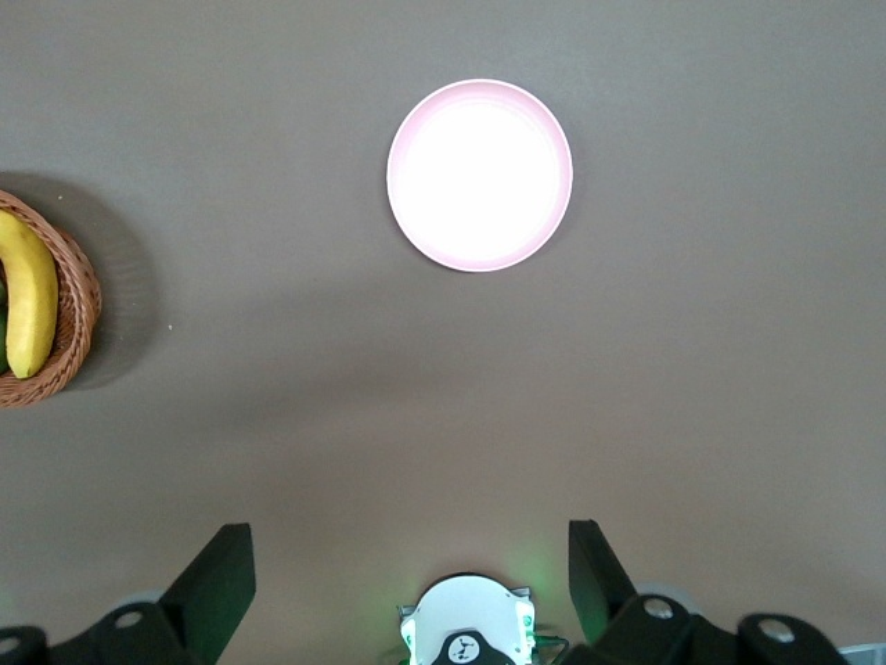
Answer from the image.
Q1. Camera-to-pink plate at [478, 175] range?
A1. 57.7 cm.

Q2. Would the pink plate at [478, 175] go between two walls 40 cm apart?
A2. Yes.

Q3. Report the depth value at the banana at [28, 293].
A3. 55.8 cm.

